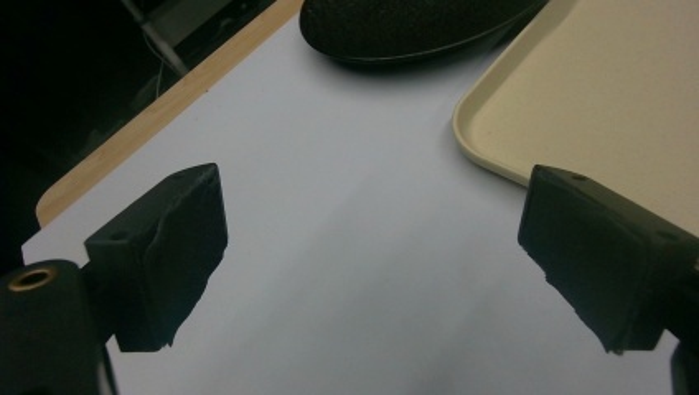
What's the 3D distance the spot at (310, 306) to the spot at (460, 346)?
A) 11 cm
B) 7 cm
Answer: B
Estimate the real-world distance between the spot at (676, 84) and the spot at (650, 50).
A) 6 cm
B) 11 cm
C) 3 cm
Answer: C
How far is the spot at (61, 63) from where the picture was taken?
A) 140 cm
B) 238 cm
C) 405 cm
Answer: A
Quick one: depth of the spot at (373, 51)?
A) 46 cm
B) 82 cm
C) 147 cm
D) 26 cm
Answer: D
